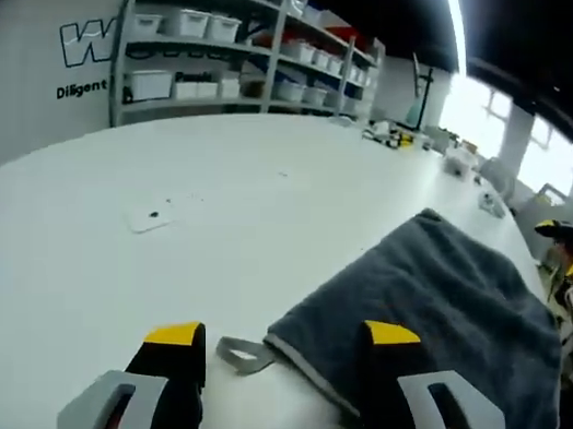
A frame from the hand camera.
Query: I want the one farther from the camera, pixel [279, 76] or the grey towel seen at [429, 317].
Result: pixel [279, 76]
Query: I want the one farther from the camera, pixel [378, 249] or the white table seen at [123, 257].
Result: pixel [378, 249]
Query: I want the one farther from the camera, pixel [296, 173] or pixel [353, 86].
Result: pixel [353, 86]
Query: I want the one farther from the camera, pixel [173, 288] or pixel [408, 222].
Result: pixel [408, 222]
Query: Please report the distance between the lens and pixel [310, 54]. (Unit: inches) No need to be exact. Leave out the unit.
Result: 94
